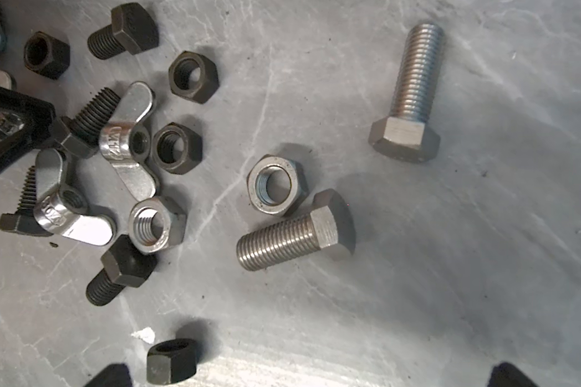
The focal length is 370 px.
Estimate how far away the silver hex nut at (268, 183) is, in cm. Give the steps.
Actual size ≈ 2.7 cm
Opposite edges: (247, 178), (306, 194)
Apparent size = √((306 − 247)² + (194 − 178)²) = 61 px
Distance from the camera = focal length × actual size / apparent size = 370 × 2.7 / 61 = 16.4 cm
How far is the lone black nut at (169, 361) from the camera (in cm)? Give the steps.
Actual size ≈ 2.1 cm
Opposite edges: (146, 361), (198, 361)
Apparent size = 198 − 146 = 52 px
Distance from the camera = focal length × actual size / apparent size = 370 × 2.1 / 52 = 14.9 cm
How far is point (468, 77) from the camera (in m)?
0.15
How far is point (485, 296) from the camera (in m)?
0.15
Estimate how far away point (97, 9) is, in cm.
21.2
